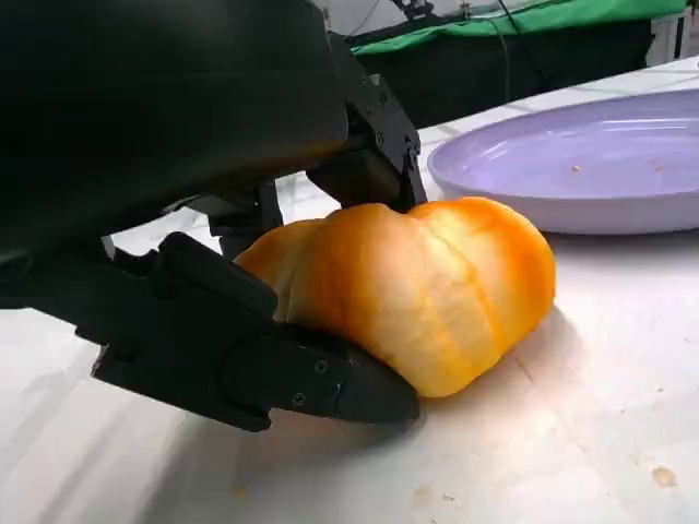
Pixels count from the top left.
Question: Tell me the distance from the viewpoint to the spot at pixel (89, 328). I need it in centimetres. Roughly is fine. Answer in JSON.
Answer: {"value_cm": 8}

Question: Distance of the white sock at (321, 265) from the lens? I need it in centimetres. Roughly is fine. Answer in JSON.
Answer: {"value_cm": null}

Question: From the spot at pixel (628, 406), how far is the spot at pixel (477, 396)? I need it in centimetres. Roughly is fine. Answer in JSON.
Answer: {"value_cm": 4}

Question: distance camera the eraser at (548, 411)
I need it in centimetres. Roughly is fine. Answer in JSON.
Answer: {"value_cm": null}

